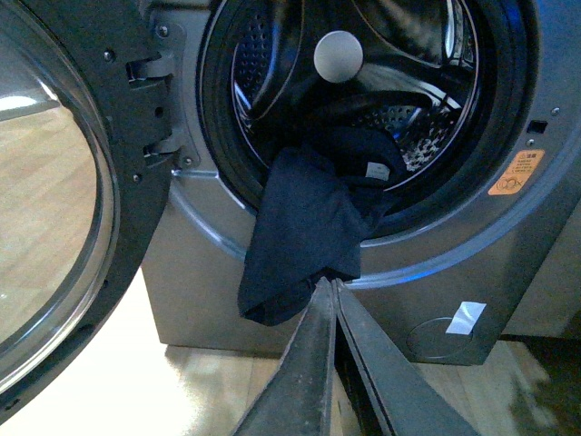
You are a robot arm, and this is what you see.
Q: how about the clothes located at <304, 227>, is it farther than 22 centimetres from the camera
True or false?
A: true
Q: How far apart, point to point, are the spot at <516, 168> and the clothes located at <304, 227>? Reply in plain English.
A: The clothes located at <304, 227> lies at a distance from the spot at <516, 168> of about 28.1 centimetres.
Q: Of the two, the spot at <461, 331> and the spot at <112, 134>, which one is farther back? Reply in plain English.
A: Out of the spot at <461, 331> and the spot at <112, 134>, the one further from the camera is the spot at <461, 331>.
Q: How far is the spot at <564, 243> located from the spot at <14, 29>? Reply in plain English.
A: distance from the spot at <564, 243> to the spot at <14, 29> is roughly 66.7 centimetres
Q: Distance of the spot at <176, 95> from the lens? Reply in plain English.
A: The spot at <176, 95> lies at roughly 42.4 centimetres from the camera.
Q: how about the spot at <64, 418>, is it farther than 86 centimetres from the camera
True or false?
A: false
